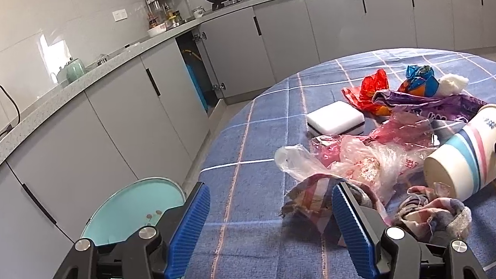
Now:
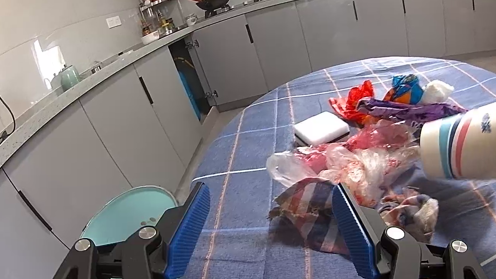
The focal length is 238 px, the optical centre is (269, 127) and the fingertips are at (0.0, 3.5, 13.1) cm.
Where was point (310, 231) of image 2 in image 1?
[326, 226]
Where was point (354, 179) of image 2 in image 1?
[367, 178]
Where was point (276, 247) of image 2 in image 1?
[290, 241]
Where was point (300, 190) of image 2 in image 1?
[312, 185]
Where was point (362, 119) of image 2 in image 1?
[376, 110]
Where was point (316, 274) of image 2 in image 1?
[334, 270]
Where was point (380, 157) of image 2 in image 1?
[397, 155]
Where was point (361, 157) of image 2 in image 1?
[377, 152]
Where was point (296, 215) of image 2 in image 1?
[310, 211]
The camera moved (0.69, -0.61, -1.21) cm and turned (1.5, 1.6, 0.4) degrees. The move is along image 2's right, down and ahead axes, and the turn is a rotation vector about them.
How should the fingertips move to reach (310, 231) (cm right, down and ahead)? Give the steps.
Match in image 1: (326, 226)
Lens distortion: too large to triangulate
Depth by eye ~ 18.0 cm
Right of the camera ~ 3.3 cm
Down from the camera ~ 8.5 cm
Offset = (right, down, depth) - fingertips = (3.3, 8.5, 18.0) - (0.0, 3.5, 13.1) = (3.3, 5.0, 4.9) cm
Between the fingers? no
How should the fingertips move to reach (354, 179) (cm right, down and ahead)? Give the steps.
Match in image 1: (367, 178)
Lens distortion: too large to triangulate
Depth by eye ~ 18.3 cm
Right of the camera ~ 7.0 cm
Down from the camera ~ 4.3 cm
Offset = (right, down, depth) - fingertips = (7.0, 4.3, 18.3) - (0.0, 3.5, 13.1) = (7.0, 0.8, 5.2) cm
Between the fingers? no
